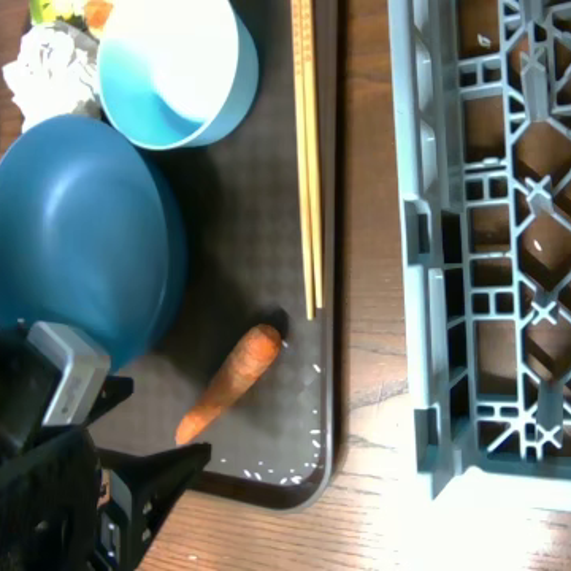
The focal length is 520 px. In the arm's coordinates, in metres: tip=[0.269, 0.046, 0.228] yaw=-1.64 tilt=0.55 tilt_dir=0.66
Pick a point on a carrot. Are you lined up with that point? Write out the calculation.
Carrot: pixel (249, 359)
Where the gripper would land: (492, 333)
Error right in the image ~ -0.158 m
Error up in the image ~ -0.022 m
Image right, in the arm's axes = (cos(yaw), sin(yaw)) = (cos(-1.64), sin(-1.64)) = (-0.069, -0.998)
Image up, in the arm's axes = (-sin(yaw), cos(yaw)) = (0.998, -0.069)
Move = error right * image right + error up * image up = -0.158 * (-0.069, -0.998) + (-0.022) * (0.998, -0.069) = (-0.011, 0.159) m
Goal = tip + move = (0.269, 0.046) + (-0.011, 0.159) = (0.258, 0.205) m
Length of the move = sqrt((-0.011)**2 + 0.159**2) = 0.159 m
Lined up (within 0.02 m)? 0.159 >= 0.02, so no
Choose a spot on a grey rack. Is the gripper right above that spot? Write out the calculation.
Grey rack: pixel (451, 184)
Where the gripper would land: (492, 333)
Error right in the image ~ -0.020 m
Error up in the image ~ 0.087 m
Image right, in the arm's axes = (cos(yaw), sin(yaw)) = (cos(-1.64), sin(-1.64)) = (-0.069, -0.998)
Image up, in the arm's axes = (-sin(yaw), cos(yaw)) = (0.998, -0.069)
Move = error right * image right + error up * image up = -0.020 * (-0.069, -0.998) + 0.087 * (0.998, -0.069) = (0.088, 0.014) m
Goal = tip + move = (0.269, 0.046) + (0.088, 0.014) = (0.357, 0.060) m
Length of the move = sqrt(0.088**2 + 0.014**2) = 0.089 m
Lined up (within 0.02 m)? 0.089 >= 0.02, so no
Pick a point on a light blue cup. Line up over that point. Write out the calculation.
Light blue cup: pixel (176, 56)
Where the gripper would land: (492, 333)
Error right in the image ~ -0.232 m
Error up in the image ~ 0.200 m
Image right, in the arm's axes = (cos(yaw), sin(yaw)) = (cos(-1.64), sin(-1.64)) = (-0.069, -0.998)
Image up, in the arm's axes = (-sin(yaw), cos(yaw)) = (0.998, -0.069)
Move = error right * image right + error up * image up = -0.232 * (-0.069, -0.998) + 0.200 * (0.998, -0.069) = (0.216, 0.218) m
Goal = tip + move = (0.269, 0.046) + (0.216, 0.218) = (0.485, 0.264) m
Length of the move = sqrt(0.216**2 + 0.218**2) = 0.307 m
Lined up before moving (within 0.02 m)? 0.307 >= 0.02, so no
